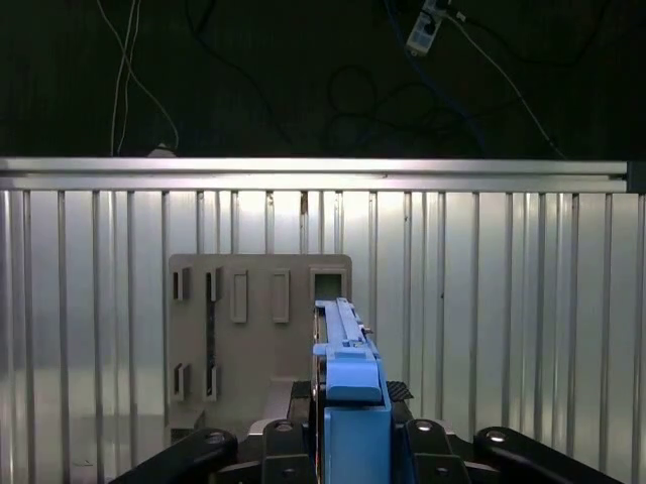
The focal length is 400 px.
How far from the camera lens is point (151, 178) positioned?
18.05 inches

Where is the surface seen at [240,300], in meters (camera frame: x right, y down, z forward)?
(-0.089, 0.061, 0.447)

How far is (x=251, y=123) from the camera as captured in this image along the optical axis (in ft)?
4.224

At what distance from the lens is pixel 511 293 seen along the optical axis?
46.8 cm

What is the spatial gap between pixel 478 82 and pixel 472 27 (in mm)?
178

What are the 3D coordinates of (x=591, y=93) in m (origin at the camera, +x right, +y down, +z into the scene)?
(0.898, -0.508, 1.311)

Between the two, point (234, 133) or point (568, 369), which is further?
point (234, 133)

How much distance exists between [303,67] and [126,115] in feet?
1.939

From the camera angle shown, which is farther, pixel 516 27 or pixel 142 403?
pixel 516 27

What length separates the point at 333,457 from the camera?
0.121 m

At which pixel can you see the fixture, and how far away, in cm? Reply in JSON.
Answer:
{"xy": [252, 334], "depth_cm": 45.5}

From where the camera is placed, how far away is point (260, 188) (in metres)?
0.460

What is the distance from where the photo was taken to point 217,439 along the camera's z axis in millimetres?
106

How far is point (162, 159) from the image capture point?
456 mm

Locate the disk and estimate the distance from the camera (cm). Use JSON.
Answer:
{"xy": [348, 388], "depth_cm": 12.5}

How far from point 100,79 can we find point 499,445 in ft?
4.989

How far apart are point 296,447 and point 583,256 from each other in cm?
48.9

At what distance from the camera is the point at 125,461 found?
0.465 m
